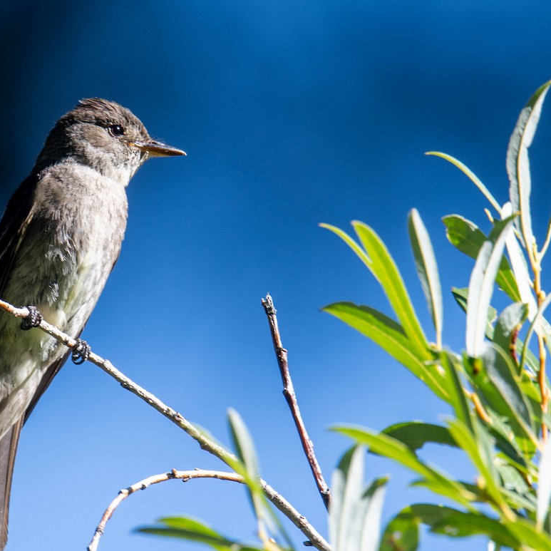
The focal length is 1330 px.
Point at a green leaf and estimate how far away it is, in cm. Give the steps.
Position in the image: (522, 163)
Edge pixels: (525, 249), (537, 88)
Size in pixels = √((537 - 525)² + (249 - 88)²) = 161 px
True size ≈ 5.1 cm
Depth = focal length × true size / size in pixels = 1330 × 5.1 / 161 = 42.1 cm
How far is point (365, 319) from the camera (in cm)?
40.6
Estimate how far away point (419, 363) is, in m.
0.41
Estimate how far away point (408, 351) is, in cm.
40.5
